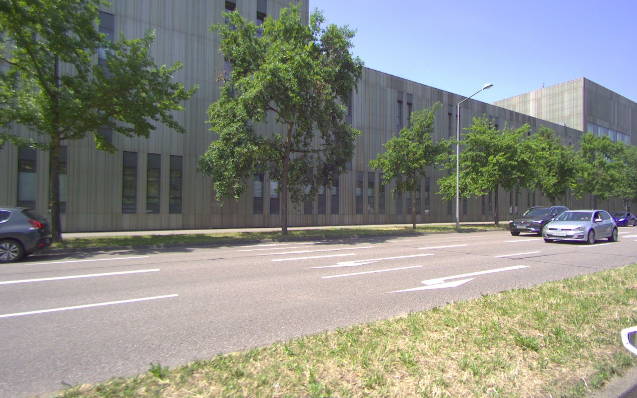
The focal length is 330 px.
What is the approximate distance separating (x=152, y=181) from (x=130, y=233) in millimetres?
5137

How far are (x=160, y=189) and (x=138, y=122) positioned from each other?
8209 mm

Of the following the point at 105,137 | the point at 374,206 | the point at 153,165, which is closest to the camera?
the point at 105,137

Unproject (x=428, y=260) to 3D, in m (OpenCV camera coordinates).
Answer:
(2.87, 1.52, 8.70)

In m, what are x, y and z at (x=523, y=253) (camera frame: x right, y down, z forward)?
(6.18, 1.53, 9.99)

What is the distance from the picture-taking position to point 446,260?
871cm

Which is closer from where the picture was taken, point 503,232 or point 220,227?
point 503,232

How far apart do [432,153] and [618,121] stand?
62090 mm

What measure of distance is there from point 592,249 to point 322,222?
18.4 meters

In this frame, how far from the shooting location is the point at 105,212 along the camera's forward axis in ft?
63.4

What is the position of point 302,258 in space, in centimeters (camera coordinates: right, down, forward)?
(-53, 157, 934)

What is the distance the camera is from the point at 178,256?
9.92 m

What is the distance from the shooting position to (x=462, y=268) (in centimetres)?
740

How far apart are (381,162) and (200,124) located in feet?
43.4

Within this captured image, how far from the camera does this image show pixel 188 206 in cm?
2172

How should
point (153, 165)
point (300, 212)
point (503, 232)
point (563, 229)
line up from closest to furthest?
1. point (563, 229)
2. point (503, 232)
3. point (153, 165)
4. point (300, 212)

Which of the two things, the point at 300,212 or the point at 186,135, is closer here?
the point at 186,135

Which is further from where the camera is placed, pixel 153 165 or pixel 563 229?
pixel 153 165

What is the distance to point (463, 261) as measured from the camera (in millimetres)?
8550

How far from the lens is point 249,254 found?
10194 millimetres

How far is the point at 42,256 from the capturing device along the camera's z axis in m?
10.1

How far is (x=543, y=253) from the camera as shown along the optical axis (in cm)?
1009

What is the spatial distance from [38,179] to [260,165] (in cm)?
1205
